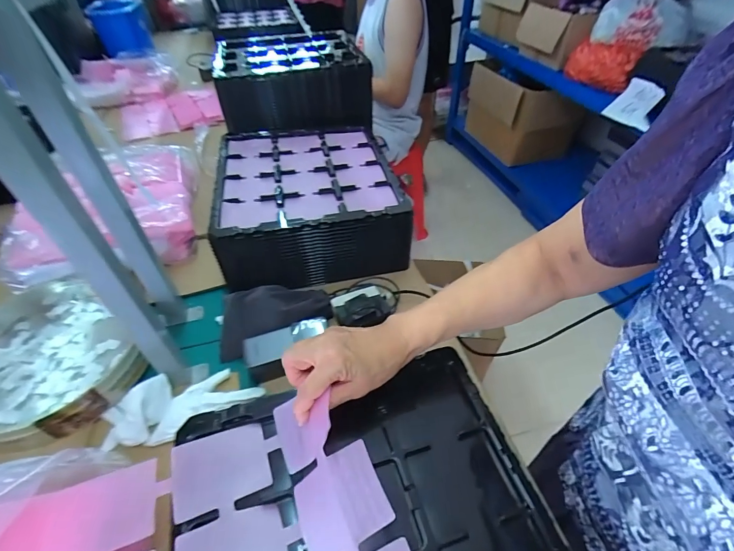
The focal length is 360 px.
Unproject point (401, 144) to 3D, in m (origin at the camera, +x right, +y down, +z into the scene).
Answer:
(0.139, -0.526, 1.456)

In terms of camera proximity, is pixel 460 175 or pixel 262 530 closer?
pixel 262 530

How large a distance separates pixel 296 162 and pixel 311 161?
30 millimetres

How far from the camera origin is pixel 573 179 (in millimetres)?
1687

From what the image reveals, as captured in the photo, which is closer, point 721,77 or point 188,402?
point 721,77

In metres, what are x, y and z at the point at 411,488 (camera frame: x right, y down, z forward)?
(0.044, 0.212, 0.361)

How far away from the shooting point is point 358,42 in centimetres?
132.1

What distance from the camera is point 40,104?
378 millimetres

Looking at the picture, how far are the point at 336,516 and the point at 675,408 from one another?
0.875 ft

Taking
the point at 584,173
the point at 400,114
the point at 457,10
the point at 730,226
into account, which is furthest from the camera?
the point at 457,10

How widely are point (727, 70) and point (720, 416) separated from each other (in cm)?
18.8

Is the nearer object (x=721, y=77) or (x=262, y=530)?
(x=721, y=77)

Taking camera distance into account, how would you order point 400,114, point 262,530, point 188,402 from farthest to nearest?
point 400,114
point 188,402
point 262,530

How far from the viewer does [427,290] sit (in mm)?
725

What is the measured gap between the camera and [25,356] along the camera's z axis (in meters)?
0.553

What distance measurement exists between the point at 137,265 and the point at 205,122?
78.1 cm

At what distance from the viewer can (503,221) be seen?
71.84 inches

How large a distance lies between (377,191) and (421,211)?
1308mm

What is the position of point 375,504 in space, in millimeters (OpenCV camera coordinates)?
(7, 194, 308)

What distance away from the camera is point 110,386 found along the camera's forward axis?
0.498 m

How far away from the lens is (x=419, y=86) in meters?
1.335

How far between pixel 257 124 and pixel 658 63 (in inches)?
51.56

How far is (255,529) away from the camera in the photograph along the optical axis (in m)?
0.331
